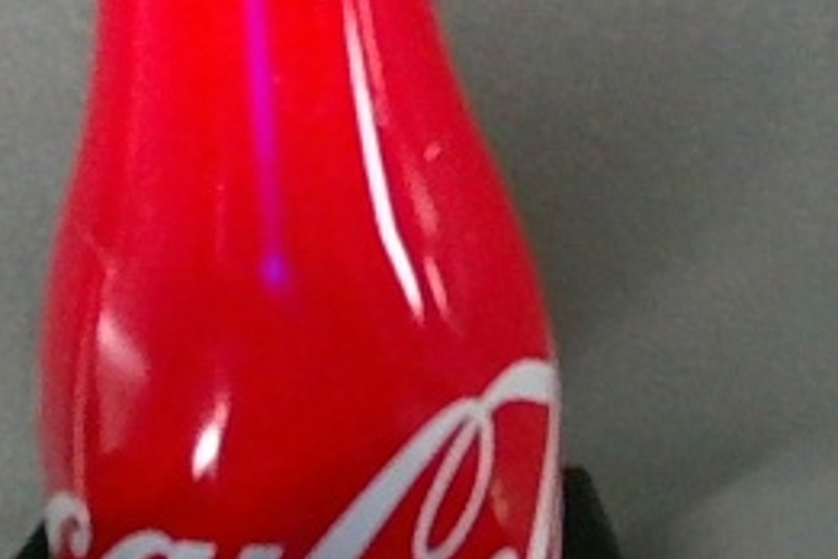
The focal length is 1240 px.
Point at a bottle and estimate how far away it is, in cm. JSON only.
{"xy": [300, 406], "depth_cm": 9.8}
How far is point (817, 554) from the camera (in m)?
0.157
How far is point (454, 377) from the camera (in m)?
0.102
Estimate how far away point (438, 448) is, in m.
0.102
